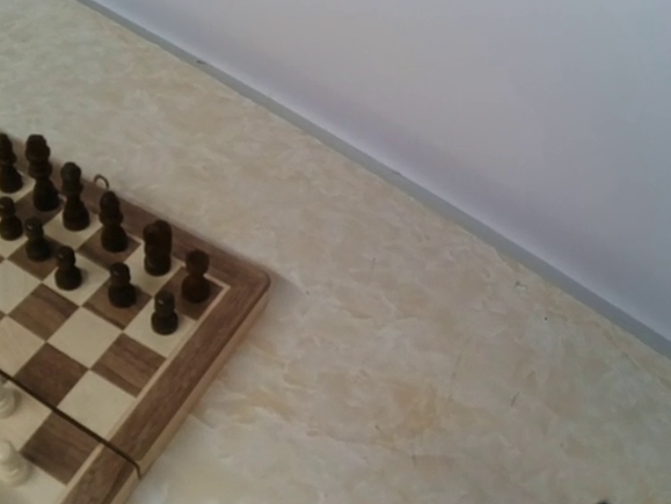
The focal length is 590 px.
Measured from the camera, the closer of the surface at (507, 189) and the surface at (563, 481) is the surface at (563, 481).
Between the surface at (285, 406) and the surface at (57, 406), the distance is 128 millimeters.
The image puts the surface at (313, 41) at a depth of 514 millimeters.
Taking depth into account, the surface at (507, 189) and the surface at (313, 41) are 216 millimeters apart.
Measured in 3D, the distance from the surface at (611, 204) to the surface at (563, 481) is 217 millimeters.
Along the camera's viewing axis, the surface at (607, 217) is 446 millimeters out.
The camera sees the surface at (285, 406) at a depth of 341 millimeters.
The surface at (611, 204) is at a depth of 438 millimeters.
